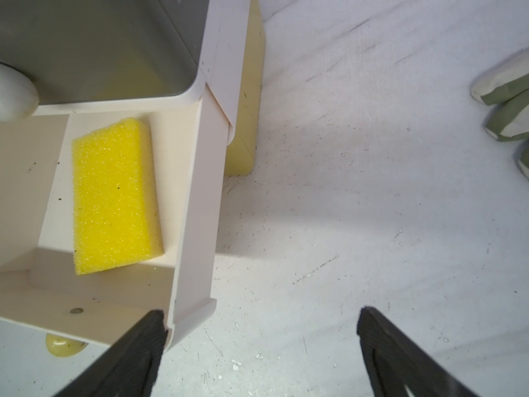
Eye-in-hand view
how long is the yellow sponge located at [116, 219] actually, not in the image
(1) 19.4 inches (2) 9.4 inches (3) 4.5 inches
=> 3
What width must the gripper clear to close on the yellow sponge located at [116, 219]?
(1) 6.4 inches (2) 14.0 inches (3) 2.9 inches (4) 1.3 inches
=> 3
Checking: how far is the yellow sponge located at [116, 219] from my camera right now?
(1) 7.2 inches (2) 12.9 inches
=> 1
